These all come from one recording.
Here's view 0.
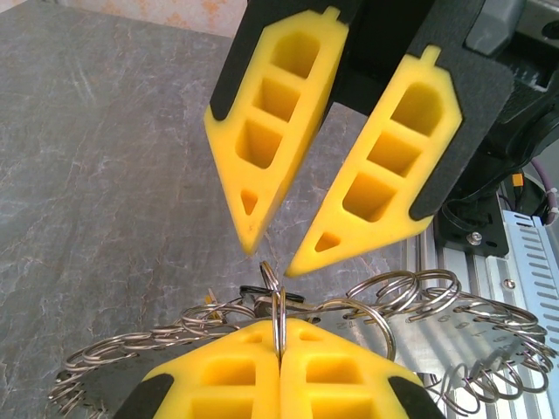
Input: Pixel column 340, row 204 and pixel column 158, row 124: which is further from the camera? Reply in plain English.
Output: Pixel column 158, row 124.
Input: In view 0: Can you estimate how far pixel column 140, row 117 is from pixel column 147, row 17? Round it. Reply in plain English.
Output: Roughly 36 cm.
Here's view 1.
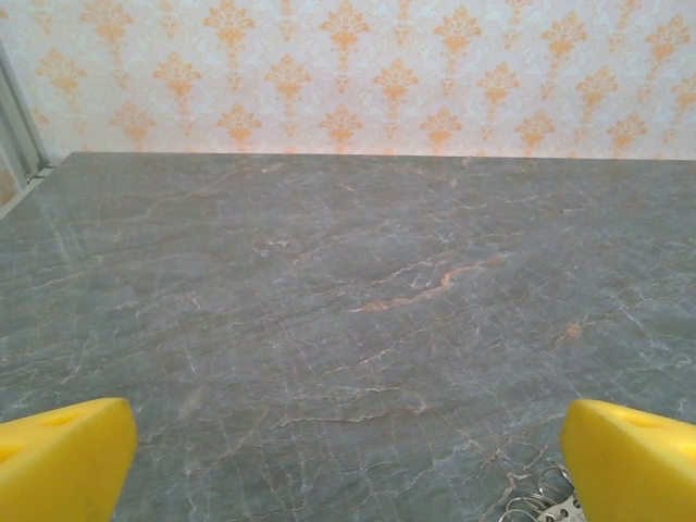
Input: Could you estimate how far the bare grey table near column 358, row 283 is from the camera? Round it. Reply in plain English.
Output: Maybe 39 cm.
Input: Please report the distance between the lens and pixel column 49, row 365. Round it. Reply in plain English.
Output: 30 cm or so.
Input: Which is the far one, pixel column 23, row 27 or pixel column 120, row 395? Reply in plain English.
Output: I think pixel column 23, row 27.
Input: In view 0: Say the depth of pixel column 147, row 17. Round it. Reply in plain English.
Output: Looks like 67 cm.
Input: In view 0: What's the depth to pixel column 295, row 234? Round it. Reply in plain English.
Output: Around 34 cm.
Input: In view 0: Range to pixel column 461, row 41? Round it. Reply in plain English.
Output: I'd say 8 cm.
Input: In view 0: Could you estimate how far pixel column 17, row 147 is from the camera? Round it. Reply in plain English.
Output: 39 cm from the camera.
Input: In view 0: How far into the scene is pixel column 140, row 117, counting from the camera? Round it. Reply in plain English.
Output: Estimated at 44 cm.
